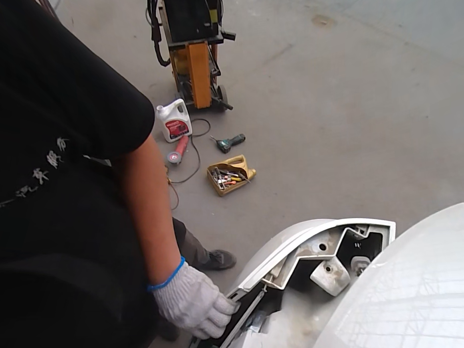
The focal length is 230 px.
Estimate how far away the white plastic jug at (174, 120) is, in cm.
160.2
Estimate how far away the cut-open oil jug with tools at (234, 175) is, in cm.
153.3
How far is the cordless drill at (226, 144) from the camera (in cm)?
168.2
